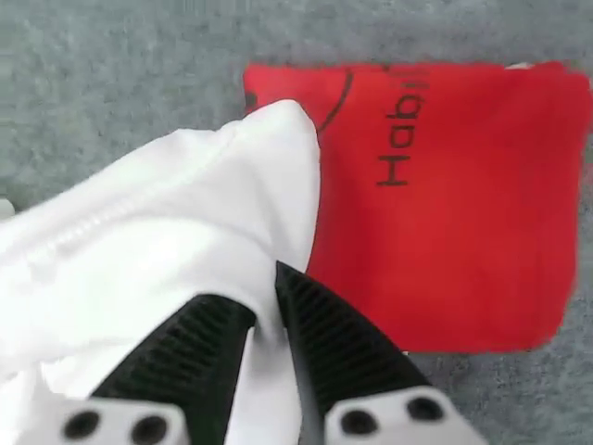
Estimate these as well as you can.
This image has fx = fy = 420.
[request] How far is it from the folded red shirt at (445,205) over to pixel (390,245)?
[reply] 1.4 inches
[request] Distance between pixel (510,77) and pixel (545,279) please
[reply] 4.2 inches
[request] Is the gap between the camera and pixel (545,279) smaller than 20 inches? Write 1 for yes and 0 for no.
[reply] 1
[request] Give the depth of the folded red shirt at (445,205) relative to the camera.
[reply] 8.7 inches
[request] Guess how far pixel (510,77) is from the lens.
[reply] 8.2 inches
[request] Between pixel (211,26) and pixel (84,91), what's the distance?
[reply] 2.9 inches
